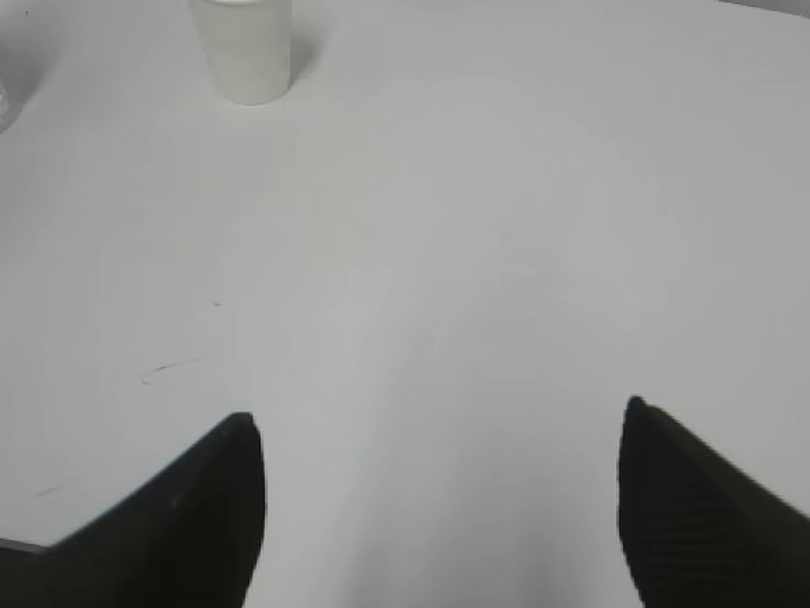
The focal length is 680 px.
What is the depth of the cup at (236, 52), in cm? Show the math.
Actual size ~ 5.6 cm
Edge pixels: (205, 52), (290, 52)
Size in the image = 290 - 205 = 85 px
Distance from the camera = focal length * actual size / size in the image = 680 * 5.6 / 85 = 44.8 cm
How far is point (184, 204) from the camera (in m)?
0.429
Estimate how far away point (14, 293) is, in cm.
37.8
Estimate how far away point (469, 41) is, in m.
0.569
